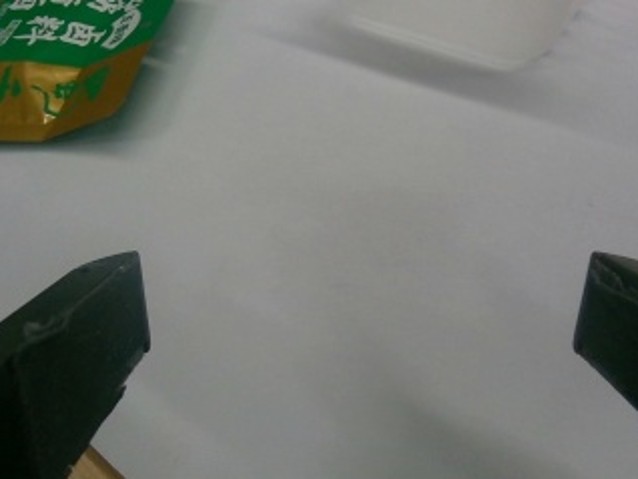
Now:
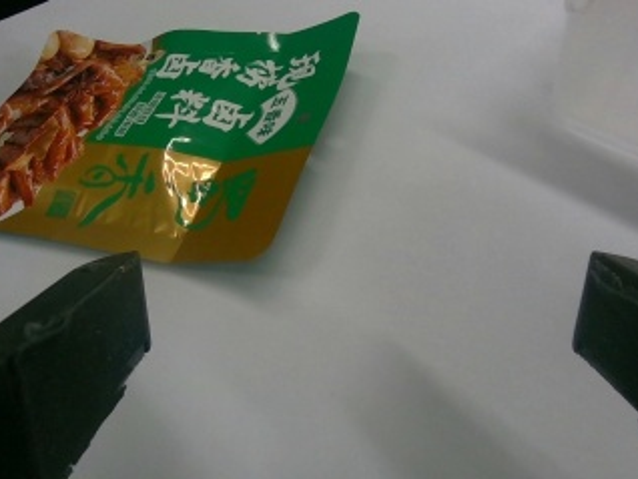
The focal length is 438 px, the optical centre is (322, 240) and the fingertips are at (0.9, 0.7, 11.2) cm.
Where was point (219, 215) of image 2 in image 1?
[81, 102]
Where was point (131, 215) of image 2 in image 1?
[1, 114]
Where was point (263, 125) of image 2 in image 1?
[114, 36]
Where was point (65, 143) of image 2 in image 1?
out of view
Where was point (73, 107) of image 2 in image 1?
out of view
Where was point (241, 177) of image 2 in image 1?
[97, 74]
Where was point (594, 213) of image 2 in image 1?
[377, 75]
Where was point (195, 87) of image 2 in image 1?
[49, 13]
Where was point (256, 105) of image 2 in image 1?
[108, 25]
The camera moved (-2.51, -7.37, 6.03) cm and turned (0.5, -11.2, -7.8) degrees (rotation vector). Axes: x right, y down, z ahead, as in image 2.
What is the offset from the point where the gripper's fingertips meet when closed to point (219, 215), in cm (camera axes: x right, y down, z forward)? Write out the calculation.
In image 1: (81, 102)
Lens distortion: small
Corrected for the turn = (81, 102) rotated by (-0.5, 11.2, 7.8) degrees = (201, 93)
Shift in y = 93 - 215 = -122 px
Pixels from centre = 93 - 240 = -147 px
Depth = (focal length * move down - pixels from centre * move ahead) / shift = (438 * (-7.37) - (-147) * 6.03) / (-122) = (-3228.06 - (-886.41)) / (-122) = -2341.65 / (-122) = 19.2 cm
Right of the camera = (x - centre x) * depth / focal length = (219 - 322) * 19.2 / 438 = -4.5 cm
Down from the camera = (y - centre y) * depth / focal length = (215 - 240) * 19.2 / 438 = -1.1 cm
Offset = (right, down, depth) - fingertips = (-4.5, -1.1, 19.2) - (0.9, 0.7, 11.2) = (-5.4, -1.8, 8.0) cm
Would closing now pinch that exact spot? no
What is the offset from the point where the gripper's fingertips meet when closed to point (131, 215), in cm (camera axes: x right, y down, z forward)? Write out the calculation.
In image 1: (1, 114)
Lens distortion: small
Corrected for the turn = (1, 114) rotated by (-0.5, 11.2, 7.8) degrees = (135, 99)
Shift in y = 99 - 215 = -116 px
Pixels from centre = 99 - 240 = -141 px
Depth = (focal length * move down - pixels from centre * move ahead) / shift = (438 * (-7.37) - (-141) * 6.03) / (-116) = (-3228.06 - (-850.23)) / (-116) = -2377.83 / (-116) = 20.5 cm
Right of the camera = (x - centre x) * depth / focal length = (131 - 322) * 20.5 / 438 = -8.9 cm
Down from the camera = (y - centre y) * depth / focal length = (215 - 240) * 20.5 / 438 = -1.2 cm
Offset = (right, down, depth) - fingertips = (-8.9, -1.2, 20.5) - (0.9, 0.7, 11.2) = (-9.8, -1.9, 9.3) cm
Would closing now pinch that exact spot? no
